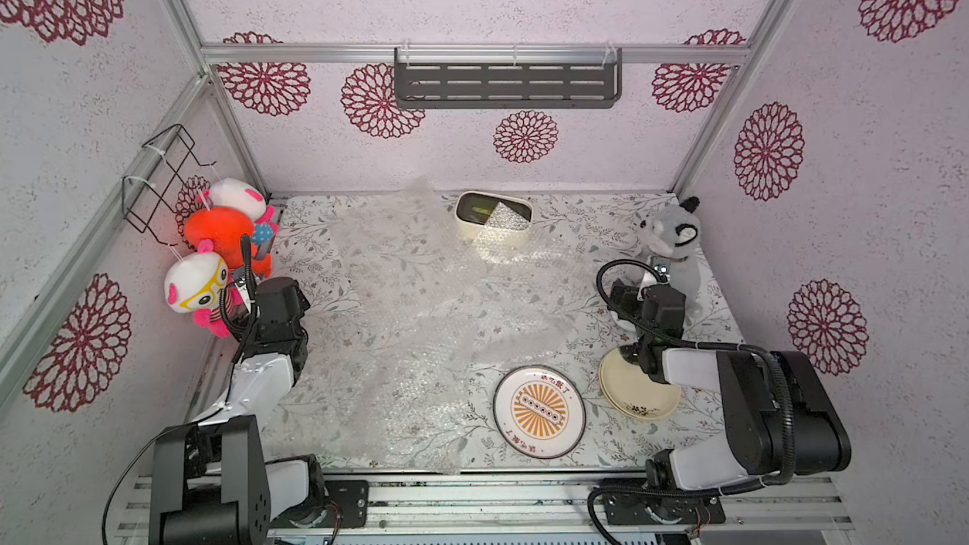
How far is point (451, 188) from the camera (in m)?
1.277
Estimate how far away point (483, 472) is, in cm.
81.1
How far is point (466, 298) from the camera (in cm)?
102.3
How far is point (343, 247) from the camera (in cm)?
111.9
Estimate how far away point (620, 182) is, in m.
1.264
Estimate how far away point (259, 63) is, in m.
0.975
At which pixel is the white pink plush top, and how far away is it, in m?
(230, 192), 0.959 m
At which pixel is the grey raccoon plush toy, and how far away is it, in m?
(669, 238), 0.895 m
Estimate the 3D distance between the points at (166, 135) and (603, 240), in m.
1.009
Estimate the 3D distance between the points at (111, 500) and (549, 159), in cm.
109.9
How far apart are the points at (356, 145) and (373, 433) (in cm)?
70.1
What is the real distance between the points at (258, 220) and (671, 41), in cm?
100.6
